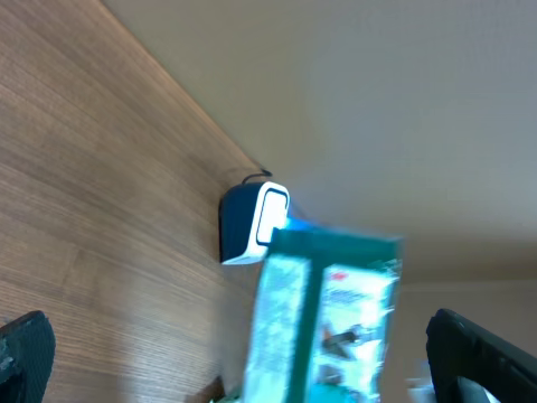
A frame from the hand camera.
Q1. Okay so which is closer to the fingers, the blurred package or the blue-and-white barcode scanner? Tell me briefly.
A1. Looks like the blurred package.

